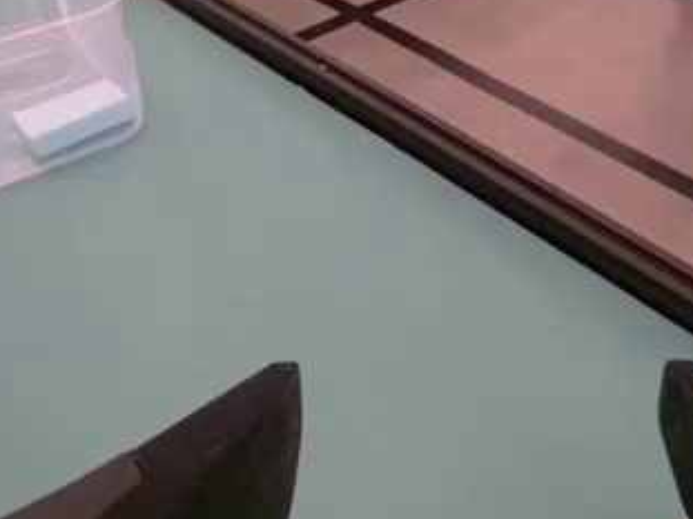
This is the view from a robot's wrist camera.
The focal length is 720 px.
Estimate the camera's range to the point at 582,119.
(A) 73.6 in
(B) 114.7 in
(A) 73.6 in
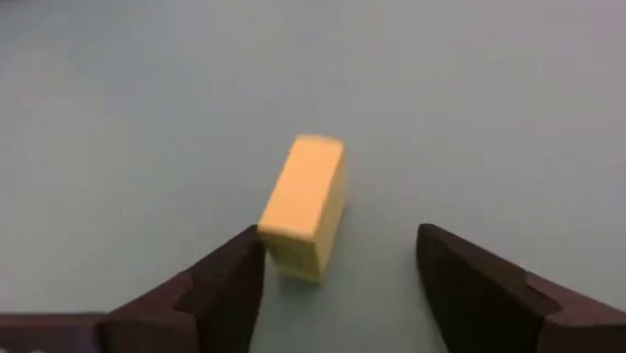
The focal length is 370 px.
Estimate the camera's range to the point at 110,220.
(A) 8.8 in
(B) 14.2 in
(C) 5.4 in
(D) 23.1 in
(C) 5.4 in
